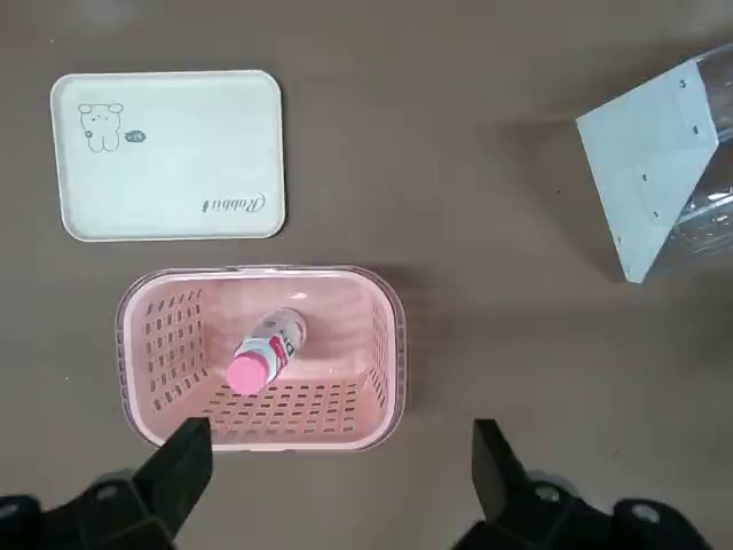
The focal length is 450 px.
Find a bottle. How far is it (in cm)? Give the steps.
Pixel: (273, 343)
Edge pixels: (247, 335), (283, 367)
Size in pixels = √((283 − 247)² + (367 − 335)²) = 48 px
Physical size ≈ 5.2 cm
Distance from the camera = focal length × physical size / size in pixels = 450 × 5.2 / 48 = 48.8 cm
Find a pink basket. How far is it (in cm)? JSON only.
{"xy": [337, 400], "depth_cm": 57.5}
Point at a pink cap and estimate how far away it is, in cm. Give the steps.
Pixel: (247, 372)
Edge pixels: (233, 389), (264, 358)
Size in pixels = √((264 − 233)² + (389 − 358)²) = 44 px
Physical size ≈ 4.2 cm
Distance from the camera = focal length × physical size / size in pixels = 450 × 4.2 / 44 = 43.0 cm
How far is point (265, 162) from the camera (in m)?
0.602
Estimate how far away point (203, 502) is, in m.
0.665
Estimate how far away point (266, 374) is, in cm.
43.7
